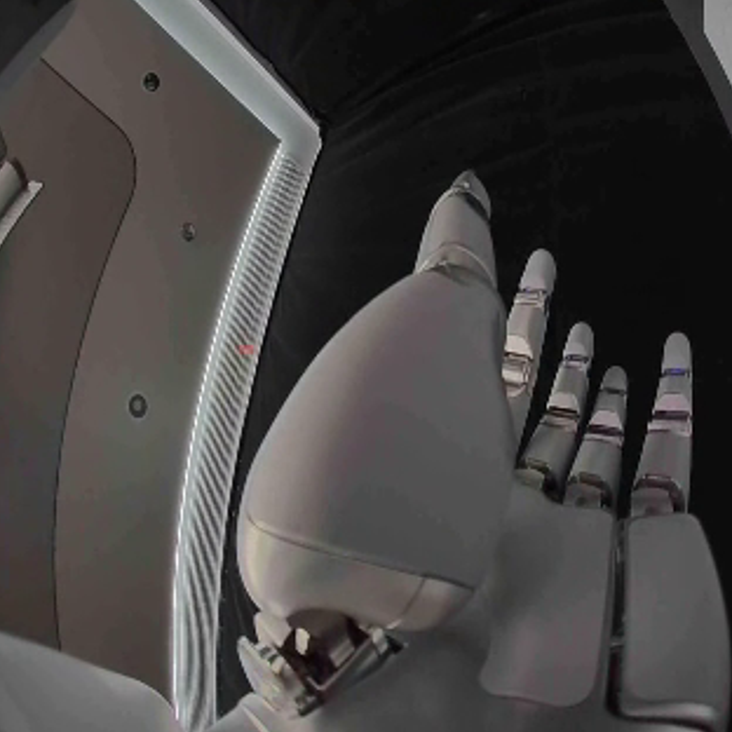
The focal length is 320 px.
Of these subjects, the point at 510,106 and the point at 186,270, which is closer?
the point at 510,106

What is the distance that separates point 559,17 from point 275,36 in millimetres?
1287

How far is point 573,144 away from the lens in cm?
58.9

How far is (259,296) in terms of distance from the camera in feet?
4.833

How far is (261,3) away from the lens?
3.368 ft

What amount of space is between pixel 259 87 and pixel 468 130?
45.38 inches

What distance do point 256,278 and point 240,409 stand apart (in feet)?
1.608

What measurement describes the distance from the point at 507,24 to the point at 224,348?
162.0cm

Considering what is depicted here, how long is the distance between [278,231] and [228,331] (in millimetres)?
459

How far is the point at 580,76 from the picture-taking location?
58.4cm

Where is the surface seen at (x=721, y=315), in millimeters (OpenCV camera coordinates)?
(638, -37, 326)

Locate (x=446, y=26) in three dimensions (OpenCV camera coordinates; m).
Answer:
(0.269, -1.081, 0.922)

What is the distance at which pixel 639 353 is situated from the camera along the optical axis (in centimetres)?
44.4

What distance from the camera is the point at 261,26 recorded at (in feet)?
3.731

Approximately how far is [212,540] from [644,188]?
1889 mm

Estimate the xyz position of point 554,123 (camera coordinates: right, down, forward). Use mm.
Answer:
(497, -524, 635)

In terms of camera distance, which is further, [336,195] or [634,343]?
[336,195]

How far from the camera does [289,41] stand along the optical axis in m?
1.181

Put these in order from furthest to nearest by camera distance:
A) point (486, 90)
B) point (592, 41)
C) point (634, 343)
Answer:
point (486, 90) → point (592, 41) → point (634, 343)

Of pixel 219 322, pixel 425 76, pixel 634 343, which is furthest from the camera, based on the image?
pixel 219 322

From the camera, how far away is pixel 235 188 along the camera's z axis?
1.362 m

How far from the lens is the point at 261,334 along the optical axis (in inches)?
59.01

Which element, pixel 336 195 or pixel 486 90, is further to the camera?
pixel 336 195
